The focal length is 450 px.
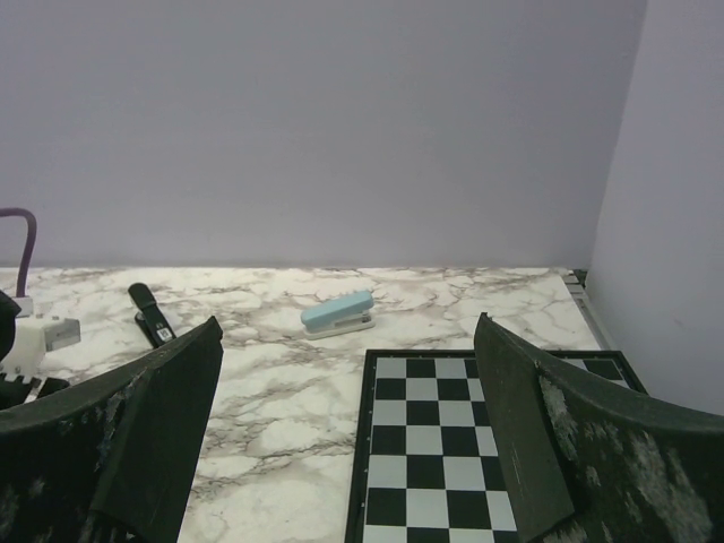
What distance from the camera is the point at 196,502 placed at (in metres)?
0.426

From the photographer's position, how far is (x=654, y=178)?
568 millimetres

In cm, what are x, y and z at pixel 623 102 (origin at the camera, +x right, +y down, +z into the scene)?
(37.5, -24.9, 63.7)

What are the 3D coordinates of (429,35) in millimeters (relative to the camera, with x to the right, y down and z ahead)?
(90, -333, 616)

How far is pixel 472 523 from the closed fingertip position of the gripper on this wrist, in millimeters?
312

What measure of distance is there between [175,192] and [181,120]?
0.423 feet

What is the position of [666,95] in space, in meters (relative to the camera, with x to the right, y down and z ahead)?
(0.372, -0.220, 0.541)

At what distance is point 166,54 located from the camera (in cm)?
65.6

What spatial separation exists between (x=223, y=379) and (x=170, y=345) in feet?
1.586

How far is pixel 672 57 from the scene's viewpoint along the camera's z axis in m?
0.530

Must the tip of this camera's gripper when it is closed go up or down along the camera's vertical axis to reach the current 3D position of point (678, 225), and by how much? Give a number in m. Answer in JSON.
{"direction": "up", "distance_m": 0.076}

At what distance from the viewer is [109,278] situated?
81.6 centimetres

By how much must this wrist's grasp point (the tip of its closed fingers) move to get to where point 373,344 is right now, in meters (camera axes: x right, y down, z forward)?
(0.018, 0.078, 0.468)

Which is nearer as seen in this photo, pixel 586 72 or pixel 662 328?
pixel 662 328

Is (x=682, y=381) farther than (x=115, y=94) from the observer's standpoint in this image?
No

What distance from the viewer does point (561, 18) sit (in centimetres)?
59.3

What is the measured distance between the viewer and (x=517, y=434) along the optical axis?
0.356 ft

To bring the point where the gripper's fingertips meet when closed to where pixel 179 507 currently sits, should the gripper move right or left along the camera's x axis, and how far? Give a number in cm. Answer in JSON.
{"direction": "left", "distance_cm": 4.2}

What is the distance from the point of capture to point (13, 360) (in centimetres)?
40.3

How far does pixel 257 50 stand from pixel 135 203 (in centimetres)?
35.4

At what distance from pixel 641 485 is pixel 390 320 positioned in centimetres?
60.4

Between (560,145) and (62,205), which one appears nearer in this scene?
(560,145)

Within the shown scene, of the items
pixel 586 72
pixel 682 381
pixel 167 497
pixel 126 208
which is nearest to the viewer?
pixel 167 497

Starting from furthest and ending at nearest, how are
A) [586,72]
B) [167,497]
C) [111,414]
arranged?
[586,72], [167,497], [111,414]

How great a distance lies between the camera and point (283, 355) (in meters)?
0.608

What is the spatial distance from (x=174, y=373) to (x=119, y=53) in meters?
0.730

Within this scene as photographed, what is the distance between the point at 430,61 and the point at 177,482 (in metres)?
0.646
